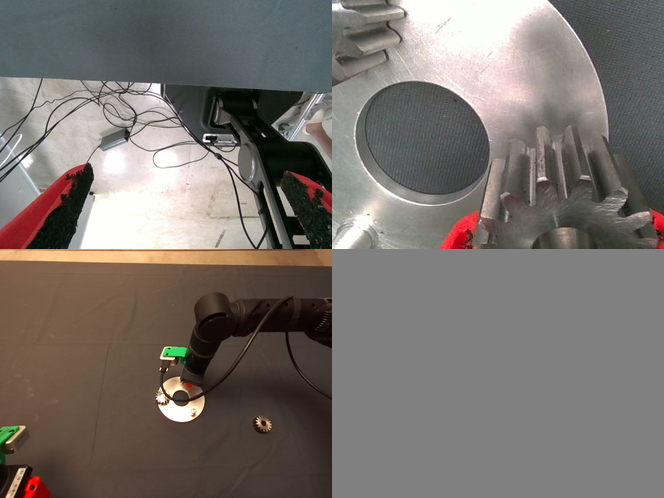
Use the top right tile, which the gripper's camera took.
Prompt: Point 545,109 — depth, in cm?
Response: 11.5 centimeters

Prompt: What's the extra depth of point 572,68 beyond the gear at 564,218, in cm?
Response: 3.8 centimeters

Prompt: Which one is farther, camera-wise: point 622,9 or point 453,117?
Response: point 453,117

